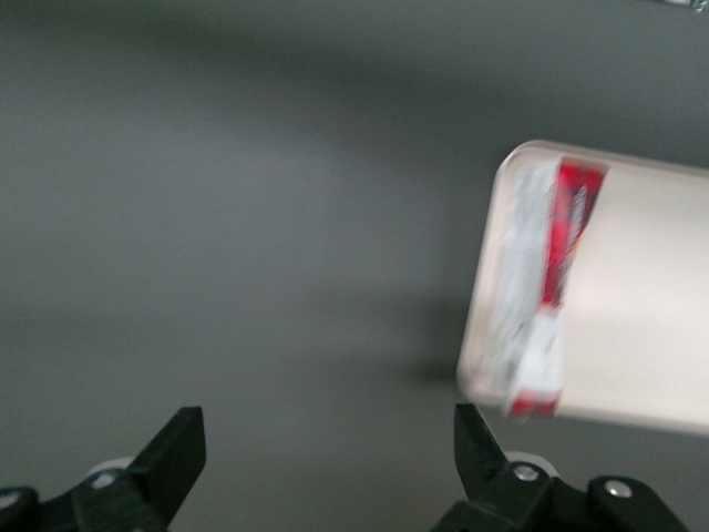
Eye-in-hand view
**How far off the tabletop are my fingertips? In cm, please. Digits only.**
27.6

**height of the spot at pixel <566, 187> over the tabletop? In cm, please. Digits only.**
8.7

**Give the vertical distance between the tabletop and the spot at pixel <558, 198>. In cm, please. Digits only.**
8.6

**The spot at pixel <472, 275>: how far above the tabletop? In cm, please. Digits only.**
0.0

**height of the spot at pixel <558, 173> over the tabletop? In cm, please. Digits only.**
8.4

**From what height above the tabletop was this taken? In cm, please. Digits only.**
43.3

